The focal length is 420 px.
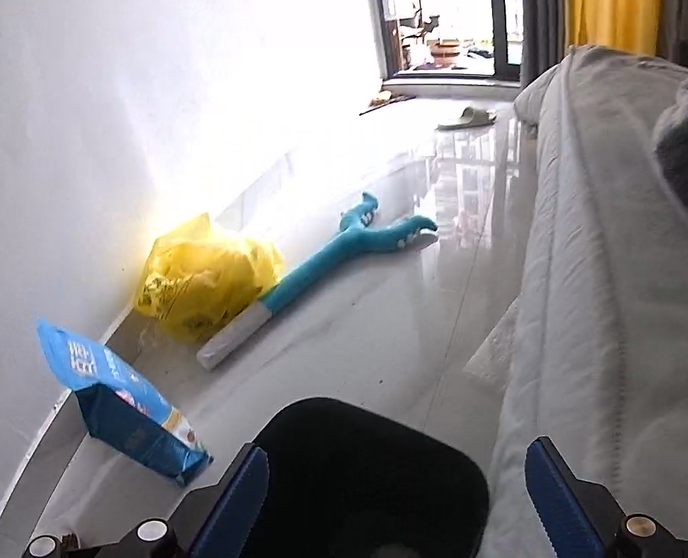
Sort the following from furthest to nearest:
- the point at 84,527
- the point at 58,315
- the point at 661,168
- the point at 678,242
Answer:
the point at 58,315
the point at 84,527
the point at 661,168
the point at 678,242

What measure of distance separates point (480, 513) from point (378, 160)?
131.2cm

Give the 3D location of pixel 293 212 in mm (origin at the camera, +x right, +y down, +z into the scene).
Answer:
(-155, -204, 1263)

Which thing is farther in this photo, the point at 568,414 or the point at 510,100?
the point at 510,100

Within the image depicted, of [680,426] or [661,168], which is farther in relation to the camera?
[661,168]

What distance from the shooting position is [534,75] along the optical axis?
1506mm

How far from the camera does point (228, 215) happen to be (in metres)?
1.196

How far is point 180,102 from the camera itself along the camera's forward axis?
95.8 cm

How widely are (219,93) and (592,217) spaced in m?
1.075

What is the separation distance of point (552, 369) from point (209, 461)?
24.92 inches

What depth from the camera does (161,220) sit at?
971mm

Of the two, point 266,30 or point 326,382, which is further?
point 266,30

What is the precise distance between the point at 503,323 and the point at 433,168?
71.9 cm

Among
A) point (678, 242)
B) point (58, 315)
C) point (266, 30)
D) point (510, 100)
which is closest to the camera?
point (678, 242)

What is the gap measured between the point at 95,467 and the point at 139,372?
9.87 inches

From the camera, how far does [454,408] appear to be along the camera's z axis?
2.150 feet

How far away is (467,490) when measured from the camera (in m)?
0.295

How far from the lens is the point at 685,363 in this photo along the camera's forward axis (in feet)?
0.526

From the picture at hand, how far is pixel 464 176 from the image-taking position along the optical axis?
49.15 inches

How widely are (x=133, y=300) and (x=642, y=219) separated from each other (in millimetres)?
938

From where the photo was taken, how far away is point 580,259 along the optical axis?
277 millimetres

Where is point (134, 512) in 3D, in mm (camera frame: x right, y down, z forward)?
(-404, 408, 614)

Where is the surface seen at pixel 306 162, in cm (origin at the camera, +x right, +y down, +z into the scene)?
(-14.7, -44.0, 154.0)
